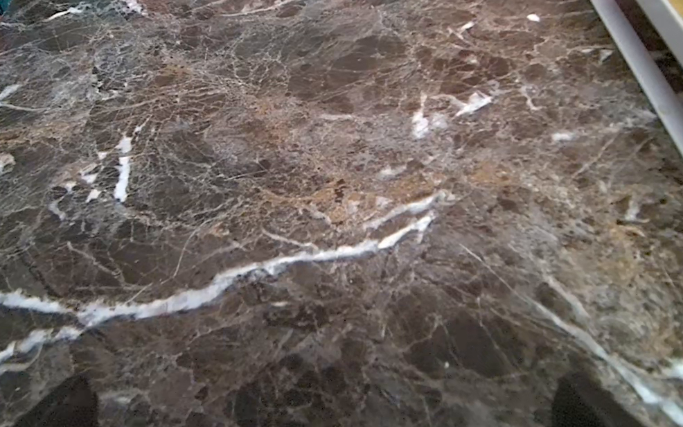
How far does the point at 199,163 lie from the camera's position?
22.5 cm

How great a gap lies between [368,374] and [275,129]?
0.117 m

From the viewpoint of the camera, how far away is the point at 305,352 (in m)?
0.178

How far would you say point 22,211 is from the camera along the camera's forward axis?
22.1 cm

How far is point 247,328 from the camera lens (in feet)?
0.602

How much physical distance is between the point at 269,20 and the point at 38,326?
193mm

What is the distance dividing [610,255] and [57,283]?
223mm

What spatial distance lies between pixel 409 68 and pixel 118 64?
17.5cm

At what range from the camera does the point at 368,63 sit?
0.250 metres

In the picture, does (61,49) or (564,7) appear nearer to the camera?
(564,7)

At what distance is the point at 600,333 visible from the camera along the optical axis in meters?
0.172

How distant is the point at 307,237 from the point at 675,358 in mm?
133

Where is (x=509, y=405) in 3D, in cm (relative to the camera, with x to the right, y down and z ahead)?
(5.4, 5.6, 16.4)

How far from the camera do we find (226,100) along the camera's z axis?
245 mm

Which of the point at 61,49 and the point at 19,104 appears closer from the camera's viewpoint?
the point at 19,104

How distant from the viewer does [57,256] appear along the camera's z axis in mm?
207

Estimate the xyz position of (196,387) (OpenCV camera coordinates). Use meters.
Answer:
(-0.052, 0.056, 0.175)

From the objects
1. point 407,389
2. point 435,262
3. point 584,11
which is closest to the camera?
point 407,389

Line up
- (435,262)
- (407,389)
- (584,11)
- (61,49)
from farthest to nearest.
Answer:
(61,49)
(584,11)
(435,262)
(407,389)

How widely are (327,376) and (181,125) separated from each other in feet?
0.464

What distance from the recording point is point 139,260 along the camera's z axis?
20.2 centimetres

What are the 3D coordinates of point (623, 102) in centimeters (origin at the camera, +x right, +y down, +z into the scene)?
(13.2, -5.0, 22.0)
